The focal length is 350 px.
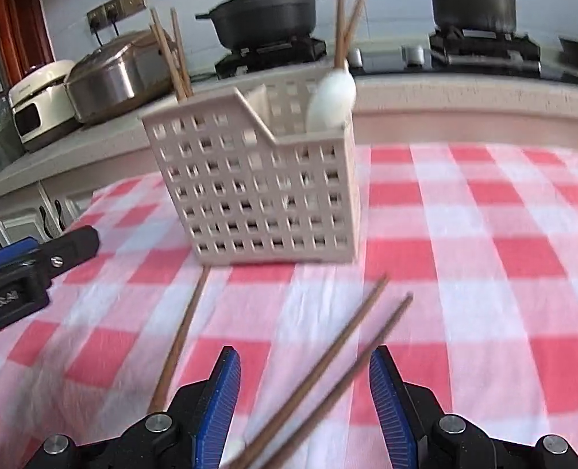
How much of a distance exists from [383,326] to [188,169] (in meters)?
0.178

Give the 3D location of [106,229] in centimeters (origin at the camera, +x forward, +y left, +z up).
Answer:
(44.4, 25.2, 1.1)

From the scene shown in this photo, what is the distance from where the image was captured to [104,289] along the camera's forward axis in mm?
320

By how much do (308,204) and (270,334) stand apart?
3.75 inches

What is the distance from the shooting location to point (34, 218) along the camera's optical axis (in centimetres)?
74.0

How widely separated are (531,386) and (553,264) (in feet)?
0.401

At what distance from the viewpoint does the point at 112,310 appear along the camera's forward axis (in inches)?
11.32

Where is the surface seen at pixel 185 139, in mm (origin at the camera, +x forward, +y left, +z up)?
(241, 74, 69)

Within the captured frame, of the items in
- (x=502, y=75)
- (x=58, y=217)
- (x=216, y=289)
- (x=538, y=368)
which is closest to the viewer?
(x=538, y=368)

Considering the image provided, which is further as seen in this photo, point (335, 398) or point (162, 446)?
point (335, 398)

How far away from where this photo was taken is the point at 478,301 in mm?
215

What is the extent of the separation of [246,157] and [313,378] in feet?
0.494

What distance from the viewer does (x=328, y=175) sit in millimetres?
239

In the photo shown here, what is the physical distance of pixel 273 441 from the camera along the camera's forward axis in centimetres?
16.3

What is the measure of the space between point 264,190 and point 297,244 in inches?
2.11

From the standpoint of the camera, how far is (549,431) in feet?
0.411

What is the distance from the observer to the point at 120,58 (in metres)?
0.708

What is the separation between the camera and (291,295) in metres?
0.259

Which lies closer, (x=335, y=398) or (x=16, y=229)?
(x=335, y=398)

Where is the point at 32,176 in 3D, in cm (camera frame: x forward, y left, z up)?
(64.5, 58.1, 14.7)

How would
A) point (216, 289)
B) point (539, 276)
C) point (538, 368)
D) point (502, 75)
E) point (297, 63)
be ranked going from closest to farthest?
point (538, 368) < point (539, 276) < point (216, 289) < point (502, 75) < point (297, 63)

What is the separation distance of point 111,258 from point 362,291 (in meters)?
0.284

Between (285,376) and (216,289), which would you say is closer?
(285,376)
